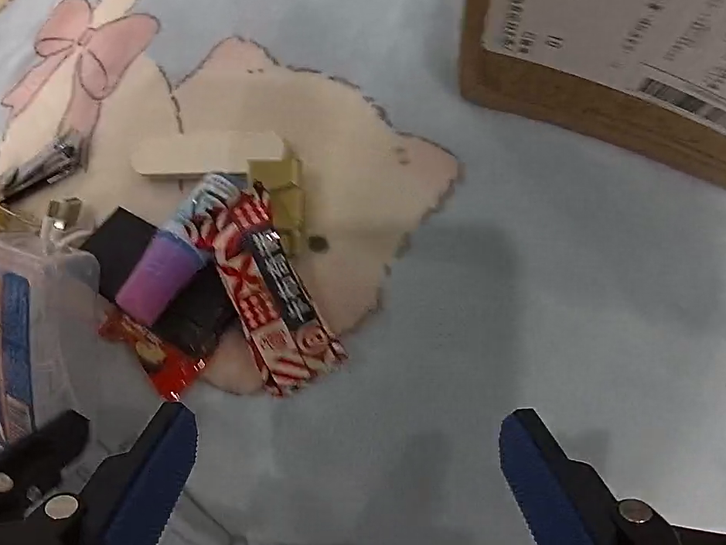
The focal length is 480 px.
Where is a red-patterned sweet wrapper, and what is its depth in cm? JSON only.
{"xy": [290, 338], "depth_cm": 15.0}
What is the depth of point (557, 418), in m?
0.14
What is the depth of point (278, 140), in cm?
16.4
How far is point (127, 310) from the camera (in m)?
0.14
